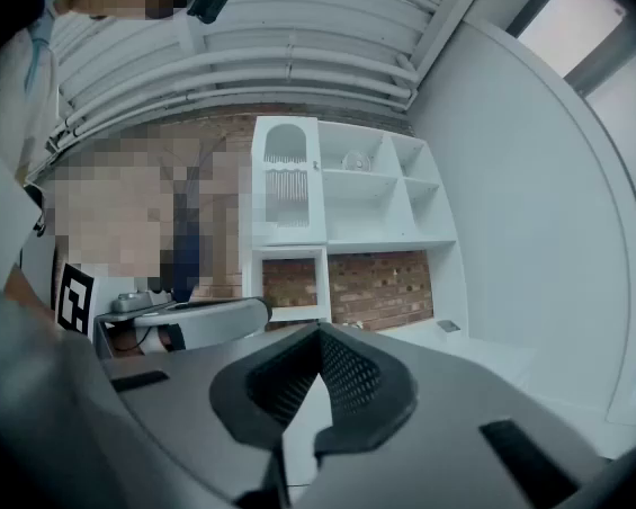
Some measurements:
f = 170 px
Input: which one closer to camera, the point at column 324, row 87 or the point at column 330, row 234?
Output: The point at column 330, row 234.
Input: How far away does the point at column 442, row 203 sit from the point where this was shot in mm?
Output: 774 millimeters.
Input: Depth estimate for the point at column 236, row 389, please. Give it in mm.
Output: 45 millimeters.
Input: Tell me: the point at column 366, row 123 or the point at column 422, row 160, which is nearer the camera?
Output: The point at column 422, row 160.
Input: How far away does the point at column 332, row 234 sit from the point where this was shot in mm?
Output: 895 millimeters.
